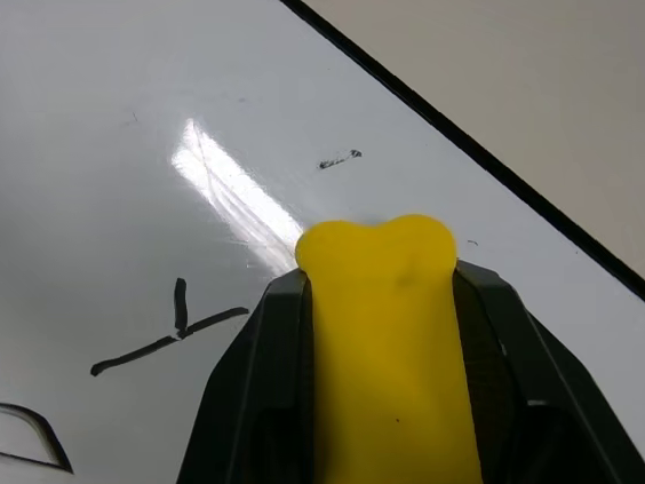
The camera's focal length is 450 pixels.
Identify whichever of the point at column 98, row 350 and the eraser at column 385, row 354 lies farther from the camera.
point at column 98, row 350

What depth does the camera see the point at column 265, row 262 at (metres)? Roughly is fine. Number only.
0.12

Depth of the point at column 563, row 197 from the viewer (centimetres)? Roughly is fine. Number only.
12

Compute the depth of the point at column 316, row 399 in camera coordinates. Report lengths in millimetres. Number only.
82

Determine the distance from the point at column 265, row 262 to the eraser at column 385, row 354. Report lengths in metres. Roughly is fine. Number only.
0.04

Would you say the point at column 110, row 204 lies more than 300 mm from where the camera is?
no

